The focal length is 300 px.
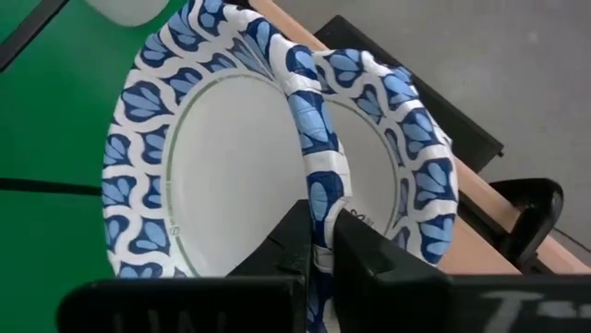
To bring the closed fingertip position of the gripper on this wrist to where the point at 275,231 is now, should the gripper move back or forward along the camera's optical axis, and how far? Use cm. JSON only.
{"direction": "back", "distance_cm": 3.0}

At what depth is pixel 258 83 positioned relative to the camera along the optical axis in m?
0.14

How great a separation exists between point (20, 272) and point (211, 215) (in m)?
0.34

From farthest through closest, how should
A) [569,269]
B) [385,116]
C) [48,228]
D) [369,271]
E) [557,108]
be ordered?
[557,108]
[48,228]
[569,269]
[385,116]
[369,271]

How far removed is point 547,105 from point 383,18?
0.67 m

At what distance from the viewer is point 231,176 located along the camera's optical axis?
154 millimetres

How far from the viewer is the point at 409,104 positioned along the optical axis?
11.5 cm

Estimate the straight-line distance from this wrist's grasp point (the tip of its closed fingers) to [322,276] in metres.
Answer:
0.02

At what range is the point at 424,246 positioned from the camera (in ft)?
0.35

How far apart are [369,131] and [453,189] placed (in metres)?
0.04

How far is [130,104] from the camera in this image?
15.5cm

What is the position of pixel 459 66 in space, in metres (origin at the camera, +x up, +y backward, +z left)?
(0.385, -1.127, -0.627)

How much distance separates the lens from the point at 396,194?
12.8 centimetres

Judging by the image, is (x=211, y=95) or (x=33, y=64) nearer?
(x=211, y=95)

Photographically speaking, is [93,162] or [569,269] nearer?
[569,269]

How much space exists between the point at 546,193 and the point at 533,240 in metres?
0.04

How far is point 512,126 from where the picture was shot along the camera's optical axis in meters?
1.05

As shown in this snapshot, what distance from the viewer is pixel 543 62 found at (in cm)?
107.3

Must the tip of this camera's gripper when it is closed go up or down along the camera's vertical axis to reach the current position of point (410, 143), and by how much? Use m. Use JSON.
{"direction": "up", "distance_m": 0.028}

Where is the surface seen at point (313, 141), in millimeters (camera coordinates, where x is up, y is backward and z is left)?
(8, -90, -6)

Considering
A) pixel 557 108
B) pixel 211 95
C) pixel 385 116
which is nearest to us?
pixel 385 116

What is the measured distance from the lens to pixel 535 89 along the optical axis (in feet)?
3.49

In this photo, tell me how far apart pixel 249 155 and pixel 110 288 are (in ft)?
0.38

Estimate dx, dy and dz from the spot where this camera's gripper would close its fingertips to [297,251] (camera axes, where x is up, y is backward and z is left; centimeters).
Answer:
(0.0, 4.1, 1.0)

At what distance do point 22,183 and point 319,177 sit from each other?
16.90 inches

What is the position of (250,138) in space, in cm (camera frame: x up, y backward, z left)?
(1.4, -14.5, 2.0)
